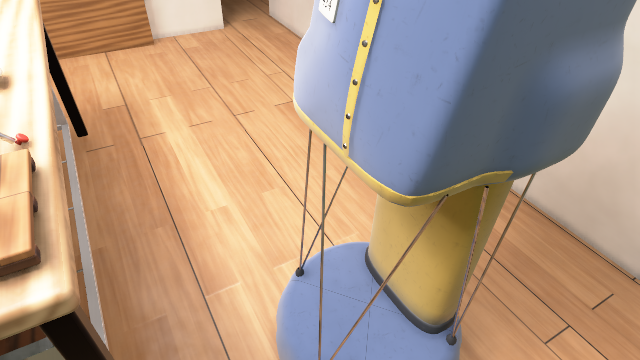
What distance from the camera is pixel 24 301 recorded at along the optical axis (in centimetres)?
51.2

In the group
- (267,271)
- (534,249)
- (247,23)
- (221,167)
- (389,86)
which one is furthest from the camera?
(247,23)

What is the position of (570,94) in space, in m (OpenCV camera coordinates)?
(0.349, -0.119, 0.552)

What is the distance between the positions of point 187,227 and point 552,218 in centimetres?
156.7

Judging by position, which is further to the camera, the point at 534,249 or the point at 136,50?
the point at 136,50

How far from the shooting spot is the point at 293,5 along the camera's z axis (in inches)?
127.11

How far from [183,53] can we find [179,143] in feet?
3.913

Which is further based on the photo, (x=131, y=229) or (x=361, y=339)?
(x=131, y=229)

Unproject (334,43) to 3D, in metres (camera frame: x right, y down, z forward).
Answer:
(0.021, -0.201, 0.584)

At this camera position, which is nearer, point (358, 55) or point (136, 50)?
point (358, 55)

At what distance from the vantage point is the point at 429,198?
583mm

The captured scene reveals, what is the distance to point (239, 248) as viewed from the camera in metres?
1.549

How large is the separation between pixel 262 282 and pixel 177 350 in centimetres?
34.8

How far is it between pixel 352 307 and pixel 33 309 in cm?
80.7

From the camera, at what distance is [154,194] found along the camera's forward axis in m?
1.769

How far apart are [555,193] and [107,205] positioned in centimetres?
192.1

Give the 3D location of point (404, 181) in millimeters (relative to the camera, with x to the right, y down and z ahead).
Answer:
(119, 2, 559)

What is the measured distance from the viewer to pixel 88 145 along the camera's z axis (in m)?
2.034

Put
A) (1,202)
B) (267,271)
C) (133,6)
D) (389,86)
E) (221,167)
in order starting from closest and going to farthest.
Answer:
(389,86), (1,202), (267,271), (221,167), (133,6)

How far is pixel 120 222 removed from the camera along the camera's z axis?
1633mm

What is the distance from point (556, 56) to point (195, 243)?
1.378m

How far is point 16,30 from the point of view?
1.216 m

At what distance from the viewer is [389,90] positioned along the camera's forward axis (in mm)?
529
